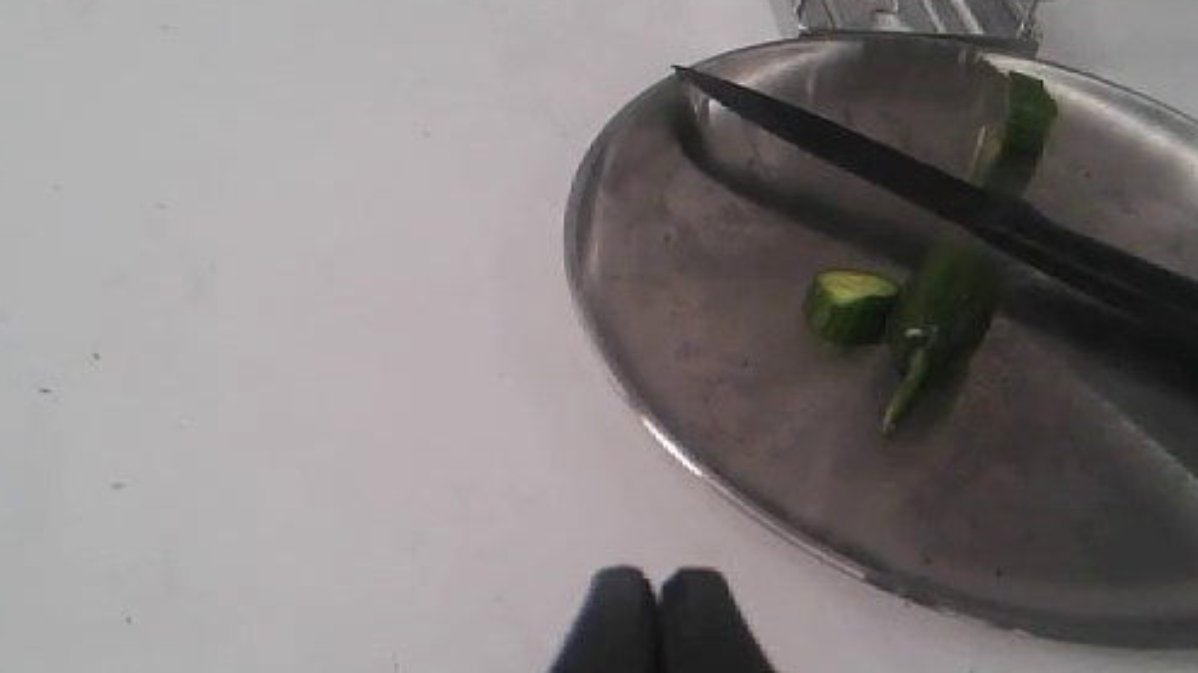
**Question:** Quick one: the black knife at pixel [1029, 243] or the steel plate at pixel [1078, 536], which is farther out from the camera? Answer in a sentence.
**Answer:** Of the steel plate at pixel [1078, 536] and the black knife at pixel [1029, 243], the camera is farther from the black knife.

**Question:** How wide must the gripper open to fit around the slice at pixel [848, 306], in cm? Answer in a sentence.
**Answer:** A gripper closing on the slice at pixel [848, 306] needs an opening of about 2.5 centimeters.

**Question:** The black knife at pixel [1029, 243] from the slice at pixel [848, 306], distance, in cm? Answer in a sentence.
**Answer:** A straight line from the black knife at pixel [1029, 243] to the slice at pixel [848, 306] would be 5.9 centimeters long.

